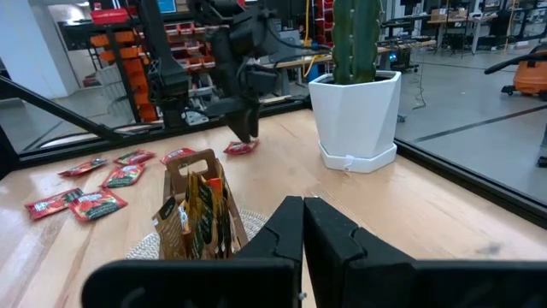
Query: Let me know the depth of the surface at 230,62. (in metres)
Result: about 0.49m
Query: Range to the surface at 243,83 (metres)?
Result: about 0.50m
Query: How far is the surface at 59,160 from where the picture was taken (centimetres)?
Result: about 63cm
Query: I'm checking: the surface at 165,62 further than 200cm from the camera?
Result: no
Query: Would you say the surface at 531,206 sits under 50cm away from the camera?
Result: yes
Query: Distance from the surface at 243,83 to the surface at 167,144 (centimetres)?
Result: about 27cm
